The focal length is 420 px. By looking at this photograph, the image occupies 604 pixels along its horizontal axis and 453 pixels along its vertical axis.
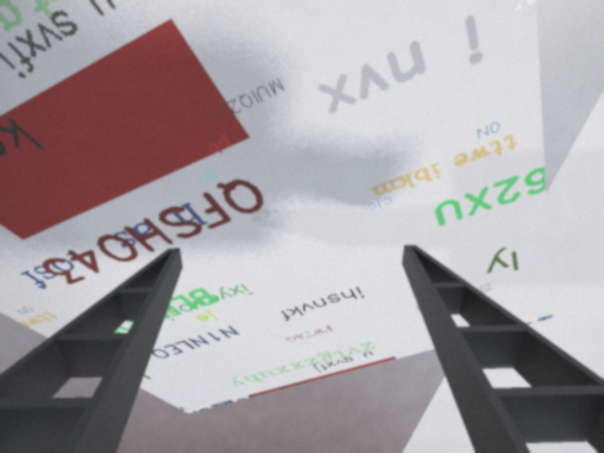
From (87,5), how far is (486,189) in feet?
0.406

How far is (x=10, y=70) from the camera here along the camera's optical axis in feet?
0.333

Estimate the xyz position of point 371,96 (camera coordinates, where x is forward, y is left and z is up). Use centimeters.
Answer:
(11.2, -1.9, 3.5)

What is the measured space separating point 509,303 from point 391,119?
119mm

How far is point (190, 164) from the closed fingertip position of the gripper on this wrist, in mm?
42

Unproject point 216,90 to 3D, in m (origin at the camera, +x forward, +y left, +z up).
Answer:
(0.108, 0.022, 0.035)

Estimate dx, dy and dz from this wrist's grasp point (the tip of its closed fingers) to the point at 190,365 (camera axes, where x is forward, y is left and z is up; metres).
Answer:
(0.097, 0.054, -0.062)

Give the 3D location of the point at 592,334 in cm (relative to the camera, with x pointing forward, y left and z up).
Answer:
(21.5, -15.1, -5.6)

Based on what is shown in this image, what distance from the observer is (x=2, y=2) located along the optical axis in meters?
0.091

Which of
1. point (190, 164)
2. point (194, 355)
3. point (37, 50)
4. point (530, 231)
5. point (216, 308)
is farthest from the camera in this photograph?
point (194, 355)

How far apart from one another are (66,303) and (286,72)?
13.2 centimetres

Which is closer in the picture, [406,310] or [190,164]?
[190,164]

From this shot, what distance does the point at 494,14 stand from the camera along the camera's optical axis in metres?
0.099

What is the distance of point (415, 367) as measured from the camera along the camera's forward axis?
22.9 cm

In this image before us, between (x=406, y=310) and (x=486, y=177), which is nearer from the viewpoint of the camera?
(x=486, y=177)

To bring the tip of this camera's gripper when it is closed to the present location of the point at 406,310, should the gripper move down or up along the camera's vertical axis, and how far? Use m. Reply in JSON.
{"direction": "down", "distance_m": 0.030}

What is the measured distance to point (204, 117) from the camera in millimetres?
113

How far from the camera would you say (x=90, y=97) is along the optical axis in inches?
4.23

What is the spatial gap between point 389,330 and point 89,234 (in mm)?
137

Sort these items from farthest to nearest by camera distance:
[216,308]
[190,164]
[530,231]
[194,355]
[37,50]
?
[194,355], [216,308], [530,231], [190,164], [37,50]

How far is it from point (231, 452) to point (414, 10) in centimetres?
31.7

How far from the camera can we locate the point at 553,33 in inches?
4.06

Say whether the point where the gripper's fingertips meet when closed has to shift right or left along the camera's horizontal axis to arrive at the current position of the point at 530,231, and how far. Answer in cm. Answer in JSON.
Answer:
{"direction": "right", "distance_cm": 8.7}

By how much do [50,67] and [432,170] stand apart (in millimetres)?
109

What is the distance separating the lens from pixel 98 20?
0.095m

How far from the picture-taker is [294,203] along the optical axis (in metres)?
0.138

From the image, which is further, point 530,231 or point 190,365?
point 190,365
